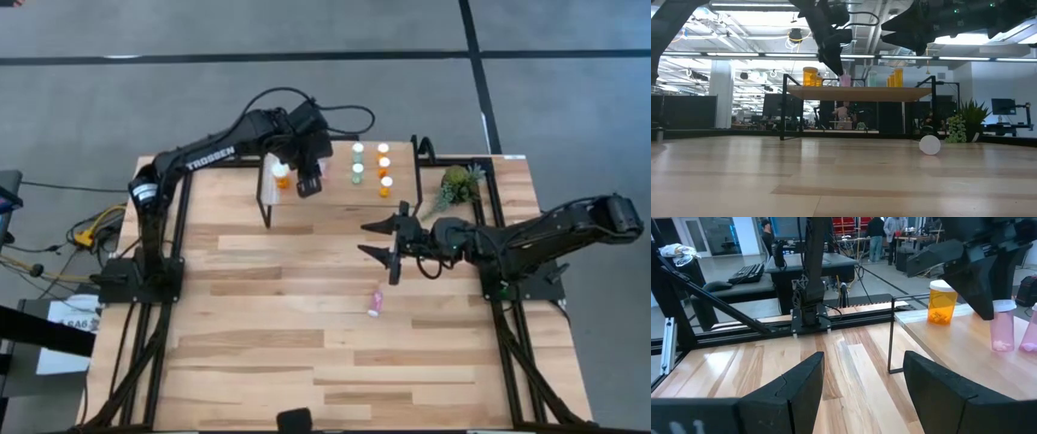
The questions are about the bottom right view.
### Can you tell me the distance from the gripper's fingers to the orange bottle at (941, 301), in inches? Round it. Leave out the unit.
10

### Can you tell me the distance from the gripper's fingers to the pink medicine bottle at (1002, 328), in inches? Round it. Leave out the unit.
8

